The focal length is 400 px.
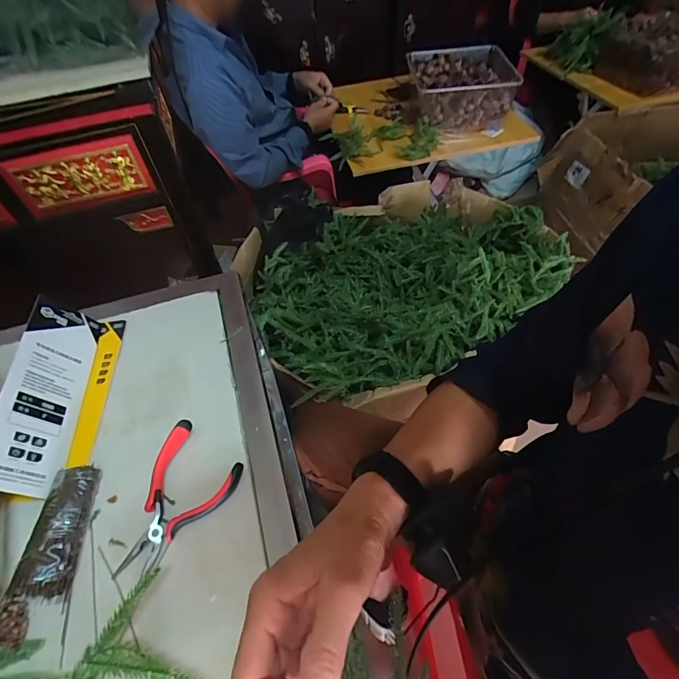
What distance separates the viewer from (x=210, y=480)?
1.285 feet

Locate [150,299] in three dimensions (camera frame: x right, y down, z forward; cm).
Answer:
(-25.5, -5.4, 54.5)

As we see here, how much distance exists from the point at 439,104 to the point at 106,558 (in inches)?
49.34

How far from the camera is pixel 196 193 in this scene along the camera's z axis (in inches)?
48.71

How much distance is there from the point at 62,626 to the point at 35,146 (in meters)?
0.775

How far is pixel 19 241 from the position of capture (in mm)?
862

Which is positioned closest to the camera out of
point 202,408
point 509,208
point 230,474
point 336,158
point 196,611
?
point 196,611

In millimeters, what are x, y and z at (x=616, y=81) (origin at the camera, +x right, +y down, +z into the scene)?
(844, -785, 1224)

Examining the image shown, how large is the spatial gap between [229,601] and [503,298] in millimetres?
709

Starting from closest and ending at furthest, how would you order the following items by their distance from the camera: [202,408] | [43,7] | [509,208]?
[202,408]
[43,7]
[509,208]

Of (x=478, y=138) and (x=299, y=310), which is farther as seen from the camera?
(x=478, y=138)

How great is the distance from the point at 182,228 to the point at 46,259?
318mm

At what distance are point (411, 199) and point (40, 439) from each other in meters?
0.991

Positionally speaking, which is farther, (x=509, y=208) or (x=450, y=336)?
(x=509, y=208)

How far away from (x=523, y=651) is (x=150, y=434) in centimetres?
37.9

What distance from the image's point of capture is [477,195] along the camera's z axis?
1063mm

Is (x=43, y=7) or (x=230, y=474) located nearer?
(x=230, y=474)

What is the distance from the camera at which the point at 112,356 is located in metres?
0.493

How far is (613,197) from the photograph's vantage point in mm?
1082

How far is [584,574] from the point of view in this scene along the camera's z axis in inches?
10.02

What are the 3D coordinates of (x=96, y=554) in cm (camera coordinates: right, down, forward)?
(-21.7, 19.2, 36.0)

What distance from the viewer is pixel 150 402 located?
45.0 cm

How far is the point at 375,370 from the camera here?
2.448ft
